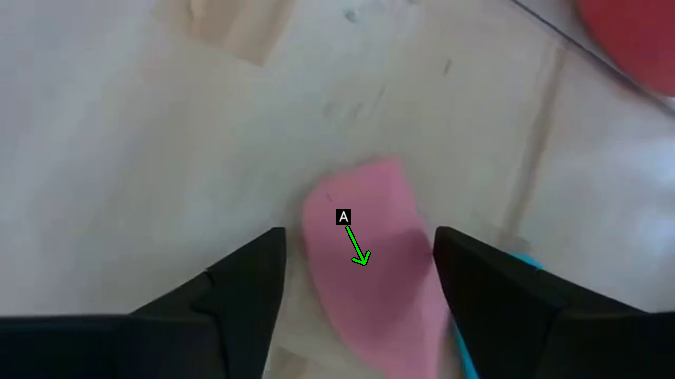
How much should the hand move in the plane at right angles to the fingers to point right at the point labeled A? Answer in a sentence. It needs 0.1 inches to the left and 0.2 inches down.
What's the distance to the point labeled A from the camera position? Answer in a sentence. I'd estimate 4.3 inches.
